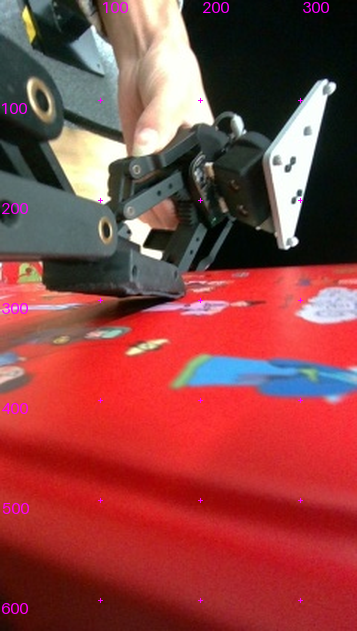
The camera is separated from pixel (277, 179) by 183 millimetres.
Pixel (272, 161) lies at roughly 176 millimetres from the camera.
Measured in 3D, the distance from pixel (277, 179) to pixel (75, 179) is 239 millimetres.
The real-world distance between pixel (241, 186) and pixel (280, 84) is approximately 965 millimetres.
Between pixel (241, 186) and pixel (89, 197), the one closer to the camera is pixel (241, 186).
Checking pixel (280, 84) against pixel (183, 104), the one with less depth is pixel (183, 104).
